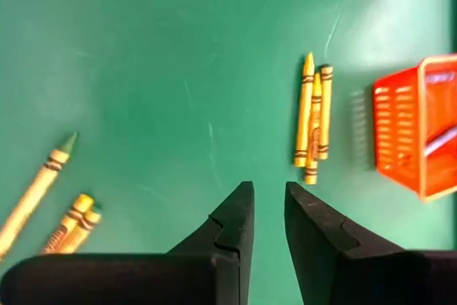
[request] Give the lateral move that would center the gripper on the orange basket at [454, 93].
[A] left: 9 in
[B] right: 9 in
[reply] [B]
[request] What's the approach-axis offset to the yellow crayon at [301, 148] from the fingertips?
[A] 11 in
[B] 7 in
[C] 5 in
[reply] [C]
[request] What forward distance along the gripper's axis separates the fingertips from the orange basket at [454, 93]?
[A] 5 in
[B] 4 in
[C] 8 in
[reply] [C]
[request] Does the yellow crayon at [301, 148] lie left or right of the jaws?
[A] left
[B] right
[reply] [B]
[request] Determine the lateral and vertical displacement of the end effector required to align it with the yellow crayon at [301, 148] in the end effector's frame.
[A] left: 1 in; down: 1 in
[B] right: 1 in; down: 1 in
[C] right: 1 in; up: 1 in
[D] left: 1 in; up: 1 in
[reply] [B]
